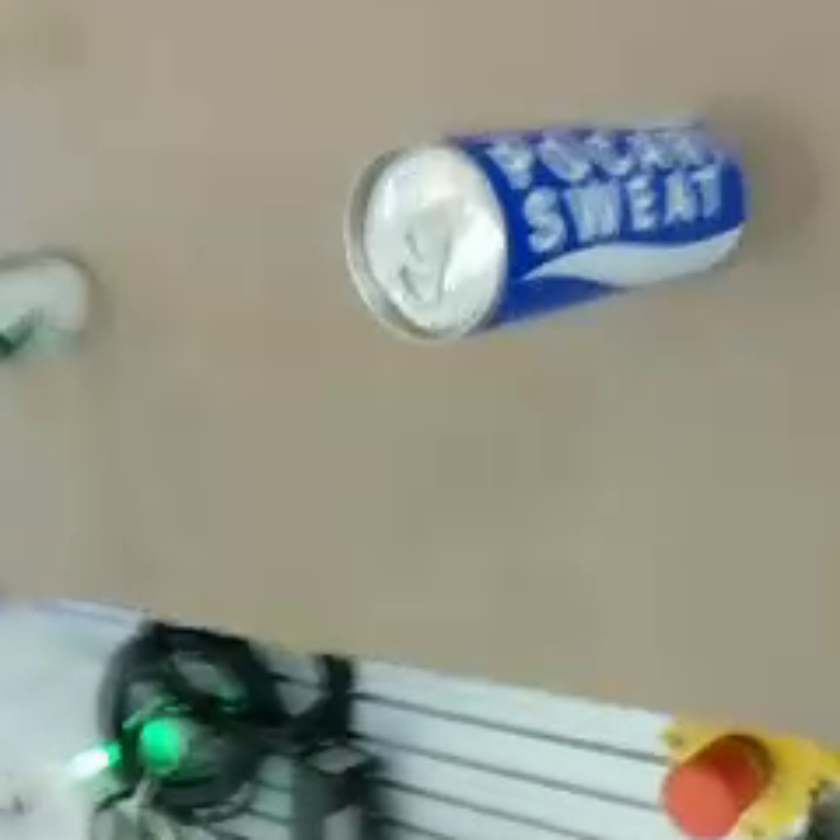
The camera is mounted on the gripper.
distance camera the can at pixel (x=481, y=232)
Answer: 11.9 in
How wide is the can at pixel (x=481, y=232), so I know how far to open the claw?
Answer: 1.9 in
